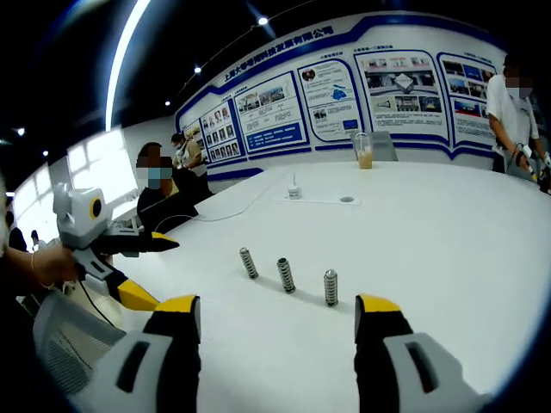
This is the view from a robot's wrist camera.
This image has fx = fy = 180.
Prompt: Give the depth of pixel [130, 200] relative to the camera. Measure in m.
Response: The camera is 3.16m from pixel [130, 200].

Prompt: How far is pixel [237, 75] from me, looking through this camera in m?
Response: Around 2.30m.

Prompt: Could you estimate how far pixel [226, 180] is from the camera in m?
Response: Estimated at 3.71m.

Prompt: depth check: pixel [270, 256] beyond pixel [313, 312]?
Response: Yep.

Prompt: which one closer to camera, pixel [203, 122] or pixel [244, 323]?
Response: Pixel [244, 323] is closer.

